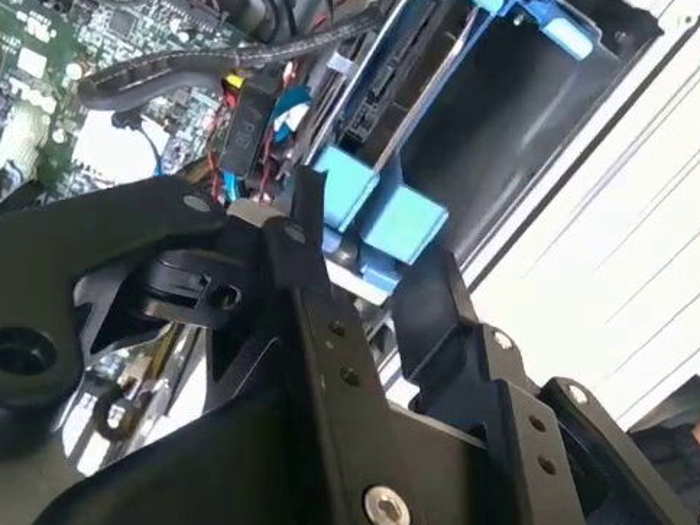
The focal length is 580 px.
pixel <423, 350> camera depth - 13.8 cm
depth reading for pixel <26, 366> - 6.8 cm
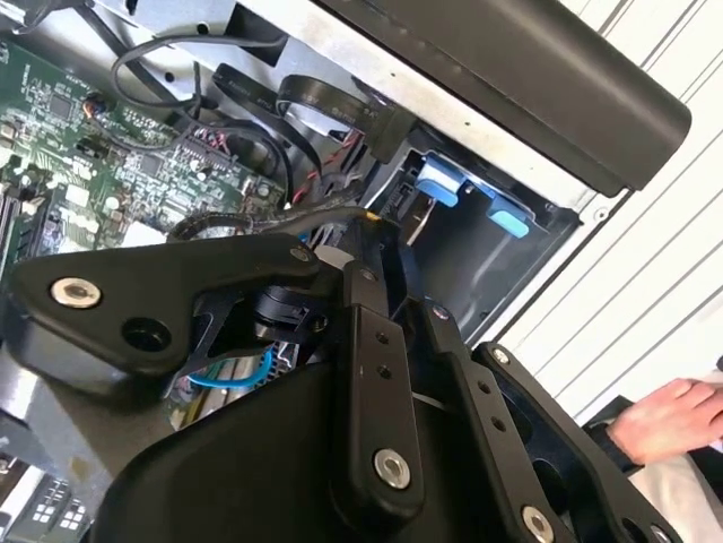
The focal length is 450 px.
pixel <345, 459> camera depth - 6.5 cm
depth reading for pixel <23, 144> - 28.5 cm
